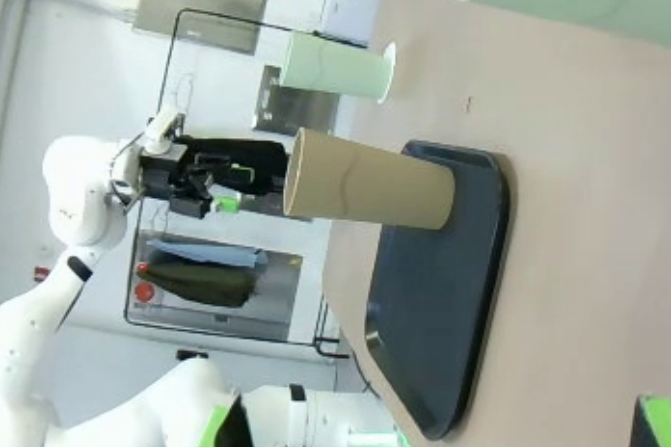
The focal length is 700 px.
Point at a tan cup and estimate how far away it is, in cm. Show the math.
Position in the image: (340, 180)
Edges: (363, 220), (377, 150)
Size in the image = sqrt((377 - 363)^2 + (220 - 150)^2) = 71 px
Real size ≈ 6.8 cm
Distance from the camera = focal length * real size / size in the image = 700 * 6.8 / 71 = 67.0 cm
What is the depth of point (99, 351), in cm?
425.3
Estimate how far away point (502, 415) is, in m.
0.521
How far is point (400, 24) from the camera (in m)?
1.044
